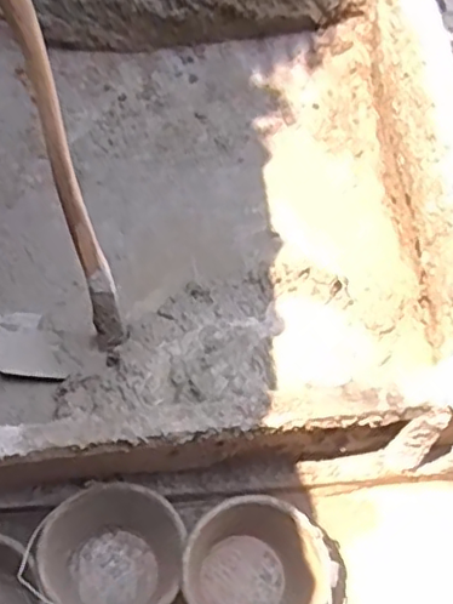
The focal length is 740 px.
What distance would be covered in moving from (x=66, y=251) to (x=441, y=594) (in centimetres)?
98.0

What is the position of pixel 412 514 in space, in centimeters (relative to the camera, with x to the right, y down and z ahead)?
(34.3, 39.3, 134.9)

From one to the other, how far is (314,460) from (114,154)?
2.720ft

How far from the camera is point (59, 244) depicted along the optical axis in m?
1.554

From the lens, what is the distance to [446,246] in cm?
130.5

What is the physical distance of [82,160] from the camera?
166.8 centimetres

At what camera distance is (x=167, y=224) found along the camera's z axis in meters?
1.618

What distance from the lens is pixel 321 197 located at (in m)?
1.614

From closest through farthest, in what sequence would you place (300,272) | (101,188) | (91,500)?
(91,500) → (300,272) → (101,188)

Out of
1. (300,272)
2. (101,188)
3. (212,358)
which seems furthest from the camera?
(101,188)

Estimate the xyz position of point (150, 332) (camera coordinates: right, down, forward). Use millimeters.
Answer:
(-143, 59, 1387)

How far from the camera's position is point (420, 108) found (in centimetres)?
140.3

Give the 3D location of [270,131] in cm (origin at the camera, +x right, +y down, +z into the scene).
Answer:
(9.7, -37.7, 170.8)

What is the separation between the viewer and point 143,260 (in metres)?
1.573

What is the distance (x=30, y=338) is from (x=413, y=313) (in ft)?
2.431

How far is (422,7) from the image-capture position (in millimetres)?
1523

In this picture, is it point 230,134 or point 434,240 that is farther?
point 230,134

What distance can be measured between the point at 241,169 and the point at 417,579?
91.5 centimetres

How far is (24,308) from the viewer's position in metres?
1.470

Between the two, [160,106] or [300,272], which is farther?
[160,106]

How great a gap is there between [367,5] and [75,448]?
44.82 inches

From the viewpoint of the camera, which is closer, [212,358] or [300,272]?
[212,358]

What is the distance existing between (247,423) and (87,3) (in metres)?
1.028
